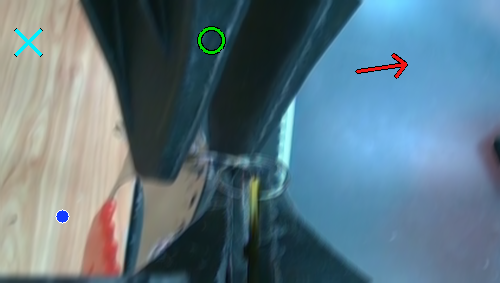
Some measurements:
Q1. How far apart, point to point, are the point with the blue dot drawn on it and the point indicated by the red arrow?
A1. about 366 millimetres

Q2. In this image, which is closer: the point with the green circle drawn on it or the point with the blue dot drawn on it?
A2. the point with the green circle drawn on it

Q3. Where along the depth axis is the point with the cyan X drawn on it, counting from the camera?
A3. about 369 millimetres

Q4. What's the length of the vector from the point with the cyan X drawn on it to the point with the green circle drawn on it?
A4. about 305 millimetres

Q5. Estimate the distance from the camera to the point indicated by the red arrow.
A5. about 534 millimetres

